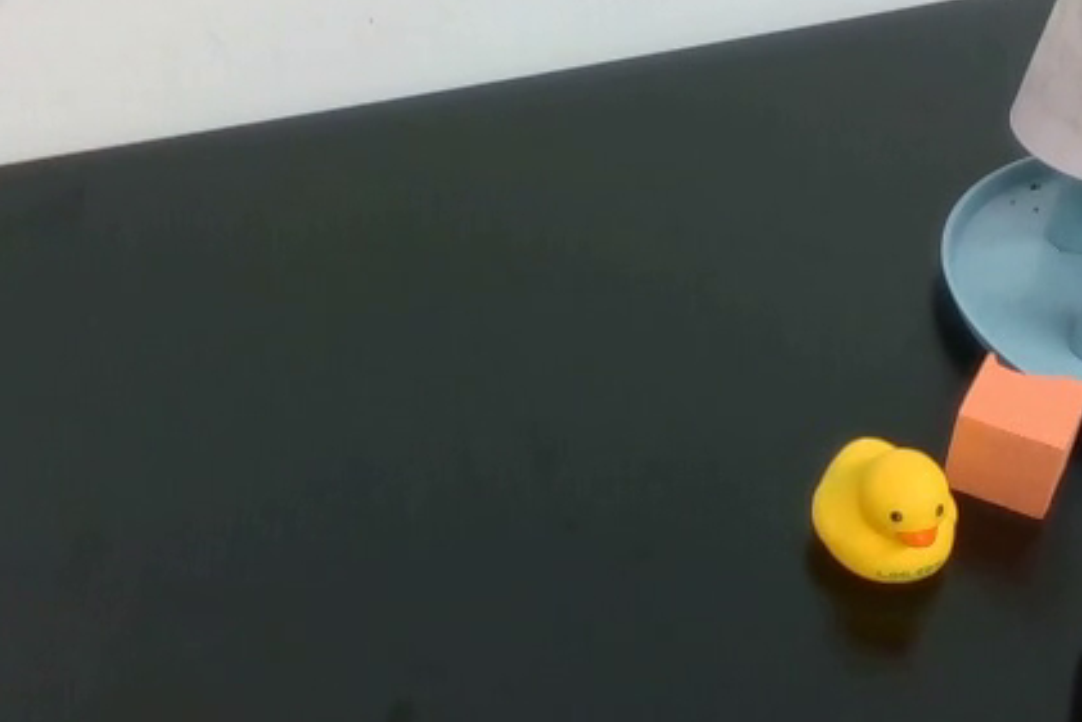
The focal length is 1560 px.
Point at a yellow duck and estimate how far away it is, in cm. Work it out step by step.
Position in the image: (882, 507)
Edges: (815, 491), (951, 533)
Size in the image = sqrt((951 - 815)^2 + (533 - 491)^2) = 142 px
Physical size ≈ 4.6 cm
Distance from the camera = focal length * physical size / size in the image = 1560 * 4.6 / 142 = 50.5 cm
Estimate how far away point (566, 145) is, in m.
0.726
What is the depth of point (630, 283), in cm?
64.4
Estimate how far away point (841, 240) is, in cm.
67.8
